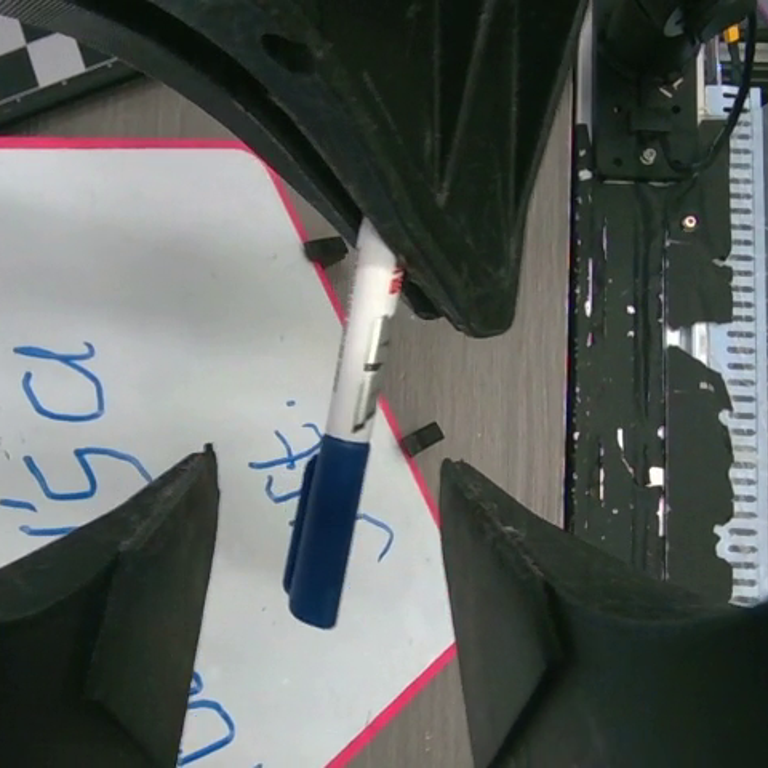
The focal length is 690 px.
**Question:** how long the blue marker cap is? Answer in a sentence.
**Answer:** The estimated length of the blue marker cap is 4.0 cm.

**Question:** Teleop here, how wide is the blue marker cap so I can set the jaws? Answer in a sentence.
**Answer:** The blue marker cap is approximately 1.3 cm in width.

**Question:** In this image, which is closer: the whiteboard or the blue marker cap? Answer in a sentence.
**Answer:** Of the whiteboard and the blue marker cap, nearest the camera position is the blue marker cap.

